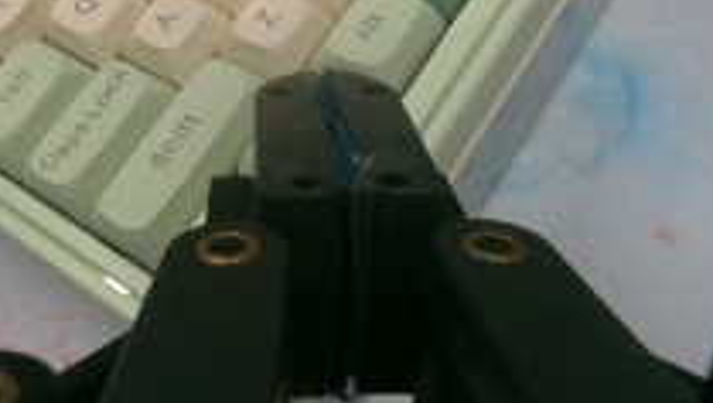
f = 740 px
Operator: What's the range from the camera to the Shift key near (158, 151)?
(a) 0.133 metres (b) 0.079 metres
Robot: (a)
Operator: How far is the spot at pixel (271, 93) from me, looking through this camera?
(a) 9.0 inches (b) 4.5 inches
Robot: (b)
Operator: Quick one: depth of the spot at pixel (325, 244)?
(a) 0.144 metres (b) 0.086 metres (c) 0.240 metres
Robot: (b)
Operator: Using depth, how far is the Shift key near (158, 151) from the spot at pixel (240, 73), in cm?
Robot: 2.1 centimetres
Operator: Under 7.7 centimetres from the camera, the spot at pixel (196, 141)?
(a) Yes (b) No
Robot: (b)
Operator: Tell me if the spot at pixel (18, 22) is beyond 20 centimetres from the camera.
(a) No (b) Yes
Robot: (a)
